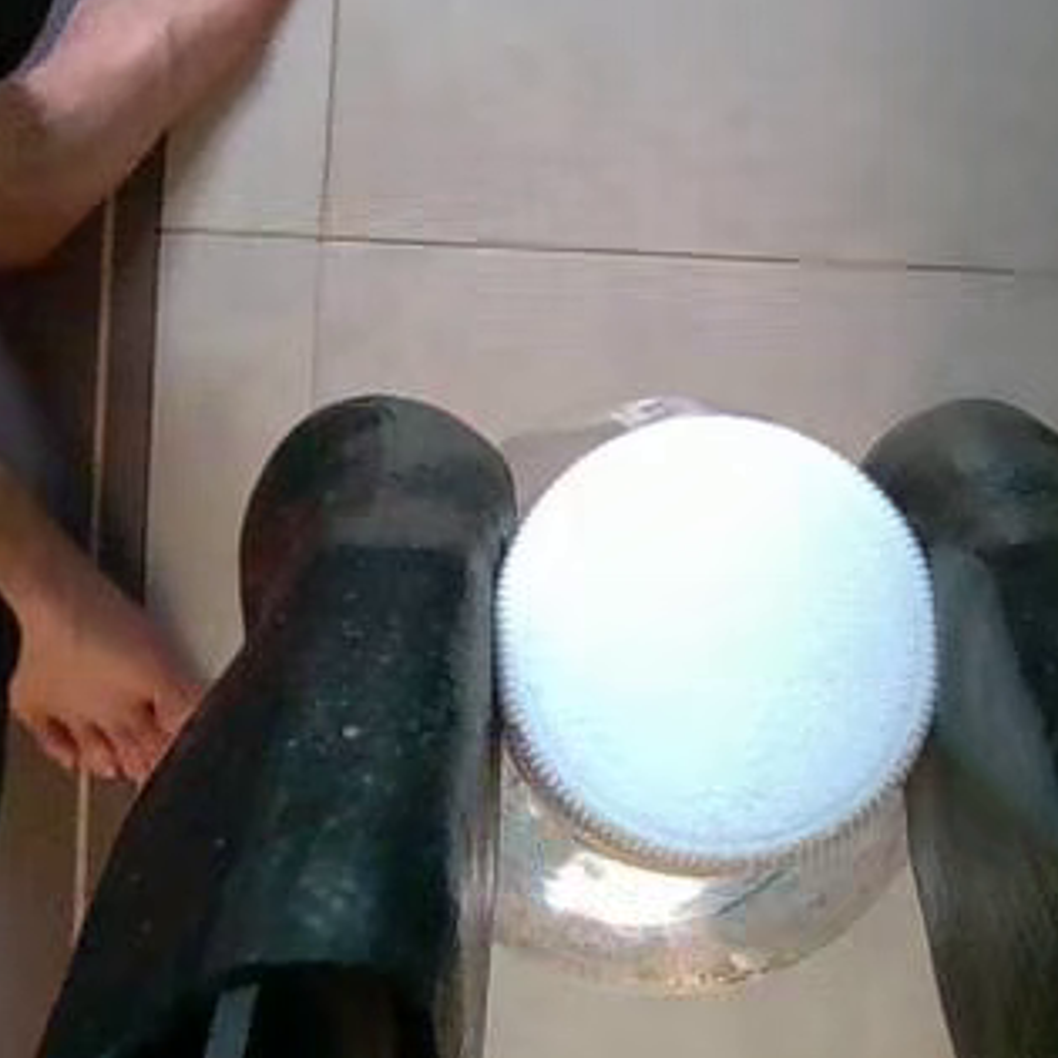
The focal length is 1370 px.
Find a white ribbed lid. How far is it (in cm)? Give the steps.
Pixel: (713, 609)
Edge pixels: (717, 418), (717, 868)
Apparent size = 868 − 418 = 450 px
Physical size ≈ 2.8 cm
Depth = focal length × physical size / apparent size = 1370 × 2.8 / 450 = 8.5 cm
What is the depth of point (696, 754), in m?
0.077
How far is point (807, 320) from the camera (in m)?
0.648
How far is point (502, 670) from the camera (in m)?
0.079
